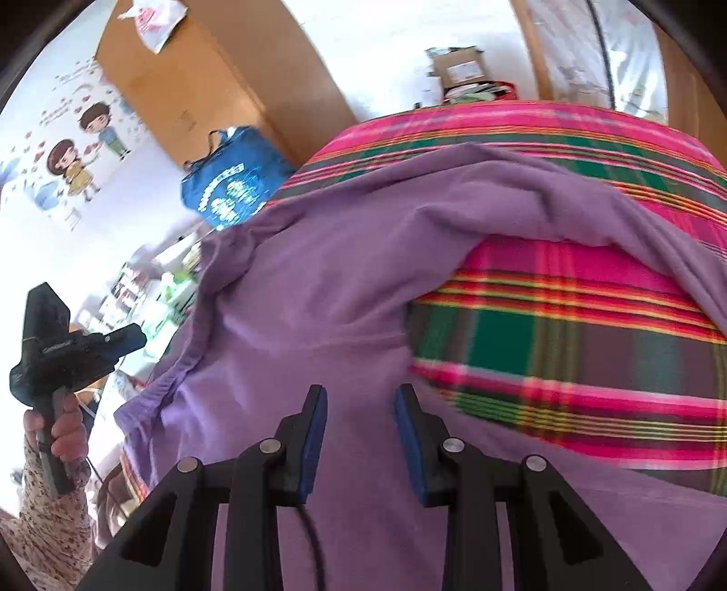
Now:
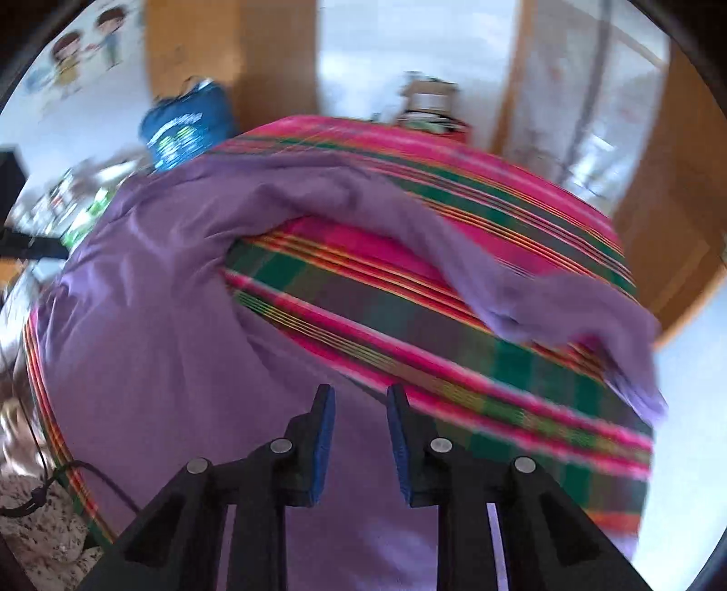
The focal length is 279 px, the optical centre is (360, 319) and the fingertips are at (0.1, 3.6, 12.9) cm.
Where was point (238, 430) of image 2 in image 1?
out of view
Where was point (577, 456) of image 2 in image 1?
out of view
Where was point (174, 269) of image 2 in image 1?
[332, 378]
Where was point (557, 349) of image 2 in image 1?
out of view
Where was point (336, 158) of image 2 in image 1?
[480, 150]
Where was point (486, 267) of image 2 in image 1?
[706, 257]
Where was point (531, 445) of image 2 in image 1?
out of view
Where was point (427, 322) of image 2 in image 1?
[694, 357]
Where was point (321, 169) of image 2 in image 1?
[464, 169]
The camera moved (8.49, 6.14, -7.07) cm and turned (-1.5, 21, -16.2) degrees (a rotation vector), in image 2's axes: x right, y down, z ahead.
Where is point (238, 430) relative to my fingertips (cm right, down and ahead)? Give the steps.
Match in image 1: out of view, so can't triangulate
Estimated depth ≈ 13.9 cm
Right of the camera ≈ -7.0 cm
Down from the camera ≈ 6.3 cm
From the fingertips = (right, down, depth) - fingertips = (-7.0, 6.3, 13.9) - (0.1, 3.6, 12.9) = (-7.1, 2.7, 1.0) cm
Is that point where the fingertips would close? no
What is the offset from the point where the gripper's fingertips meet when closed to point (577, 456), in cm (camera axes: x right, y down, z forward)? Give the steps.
Match in image 1: out of view, so can't triangulate
Estimated depth ≈ 13.5 cm
Right of the camera ≈ 15.4 cm
Down from the camera ≈ 9.7 cm
From the fingertips = (right, down, depth) - fingertips = (15.4, 9.7, 13.5) - (0.1, 3.6, 12.9) = (15.3, 6.1, 0.6) cm
Is that point where the fingertips would close? no
